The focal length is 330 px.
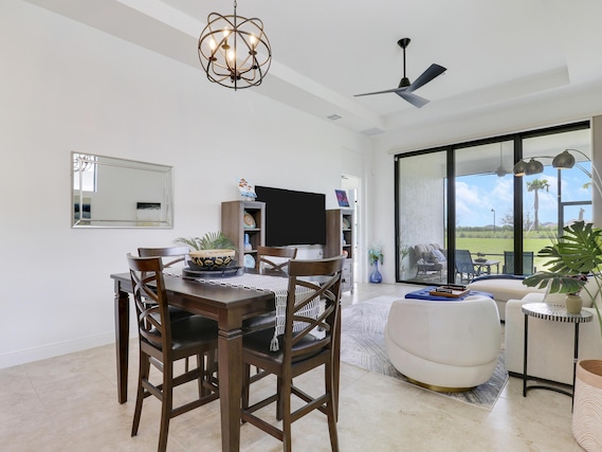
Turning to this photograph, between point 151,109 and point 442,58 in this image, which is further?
point 442,58

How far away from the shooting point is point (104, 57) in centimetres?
328

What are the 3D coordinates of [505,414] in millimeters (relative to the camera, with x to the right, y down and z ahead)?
(1270, 1174, 2112)

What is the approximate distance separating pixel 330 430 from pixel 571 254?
173 cm

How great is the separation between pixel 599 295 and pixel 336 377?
2151 mm

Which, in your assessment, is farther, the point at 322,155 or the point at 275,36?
the point at 322,155

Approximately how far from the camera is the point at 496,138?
590cm

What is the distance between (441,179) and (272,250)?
4.93 meters

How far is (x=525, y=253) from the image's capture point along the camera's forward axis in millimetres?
5633

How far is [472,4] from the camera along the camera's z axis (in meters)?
3.32

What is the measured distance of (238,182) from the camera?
454cm

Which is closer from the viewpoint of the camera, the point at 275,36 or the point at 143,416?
the point at 143,416

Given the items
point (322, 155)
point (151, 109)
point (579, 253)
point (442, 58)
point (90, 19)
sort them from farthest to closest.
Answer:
point (322, 155) > point (442, 58) > point (151, 109) > point (90, 19) > point (579, 253)

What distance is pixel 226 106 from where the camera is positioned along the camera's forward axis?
174 inches

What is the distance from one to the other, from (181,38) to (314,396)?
11.8ft

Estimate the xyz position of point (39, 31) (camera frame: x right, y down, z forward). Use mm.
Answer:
(-2351, -1750, 2886)

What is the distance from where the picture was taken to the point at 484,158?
6.06 m

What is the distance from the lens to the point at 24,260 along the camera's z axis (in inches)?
110

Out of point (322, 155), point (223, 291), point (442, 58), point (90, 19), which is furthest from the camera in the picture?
point (322, 155)

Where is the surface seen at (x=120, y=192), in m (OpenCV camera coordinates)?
(-1.89, -0.35, 3.38)

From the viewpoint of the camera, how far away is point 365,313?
4.53 metres

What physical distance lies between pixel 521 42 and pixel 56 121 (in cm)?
512

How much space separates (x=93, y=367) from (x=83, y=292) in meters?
0.79
